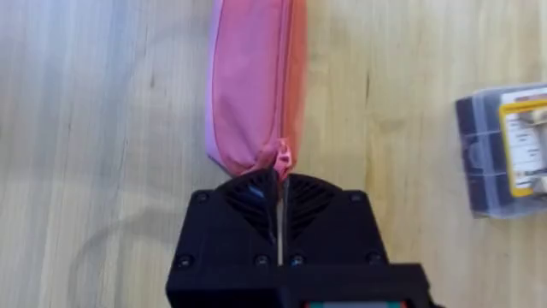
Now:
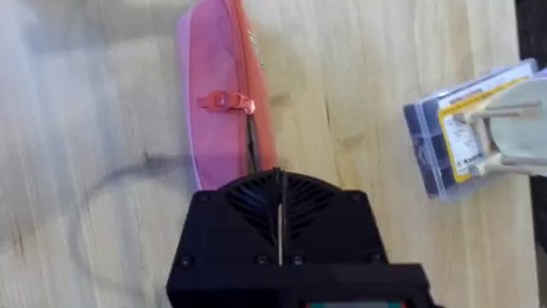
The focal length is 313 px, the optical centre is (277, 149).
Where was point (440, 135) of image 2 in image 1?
[500, 134]
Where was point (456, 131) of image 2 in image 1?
[519, 134]
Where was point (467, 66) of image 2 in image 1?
[534, 74]
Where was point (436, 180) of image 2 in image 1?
[487, 190]
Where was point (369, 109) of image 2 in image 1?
[416, 94]
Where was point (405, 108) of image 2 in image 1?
[458, 102]
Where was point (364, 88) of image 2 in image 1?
[413, 69]
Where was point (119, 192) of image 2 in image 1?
[112, 114]
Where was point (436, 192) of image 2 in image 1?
[485, 208]
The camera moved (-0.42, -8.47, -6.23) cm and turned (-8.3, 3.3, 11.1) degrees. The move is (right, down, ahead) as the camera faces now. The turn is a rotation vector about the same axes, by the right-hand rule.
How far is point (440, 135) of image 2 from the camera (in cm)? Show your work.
In image 1: (500, 134)
Lens distortion: small
Corrected for the turn = (500, 134) rotated by (8.3, -3.3, -11.1) degrees = (468, 49)
Disparity in y = 49 - 135 = -86 px
Pixels from centre = 49 - 149 = -100 px
Depth = (focal length * move down - pixels from centre * move ahead) / disparity = (313 * (-8.47) - (-100) * (-6.23)) / (-86) = (-2651.11 - 623) / (-86) = -3274.11 / (-86) = 38.1 cm
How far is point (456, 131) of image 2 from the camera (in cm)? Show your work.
In image 1: (519, 134)
Lens distortion: small
Corrected for the turn = (519, 134) rotated by (8.3, -3.3, -11.1) degrees = (486, 45)
Disparity in y = 45 - 131 = -86 px
Pixels from centre = 45 - 149 = -104 px
Depth = (focal length * move down - pixels from centre * move ahead) / disparity = (313 * (-8.47) - (-104) * (-6.23)) / (-86) = (-2651.11 - 647.92) / (-86) = -3299.03 / (-86) = 38.4 cm
